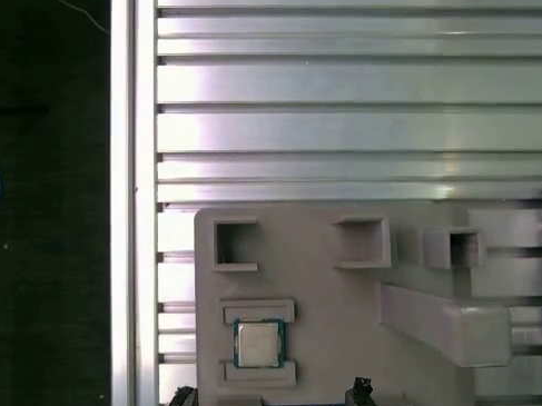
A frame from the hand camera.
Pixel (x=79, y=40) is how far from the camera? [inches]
Around 48.2in.
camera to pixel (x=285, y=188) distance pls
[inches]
14.2in or so.
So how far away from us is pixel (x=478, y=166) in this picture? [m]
Looks like 0.372m.
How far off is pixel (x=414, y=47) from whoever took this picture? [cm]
I'd estimate 37.8cm.
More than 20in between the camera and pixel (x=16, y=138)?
yep
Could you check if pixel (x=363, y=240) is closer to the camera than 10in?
nope
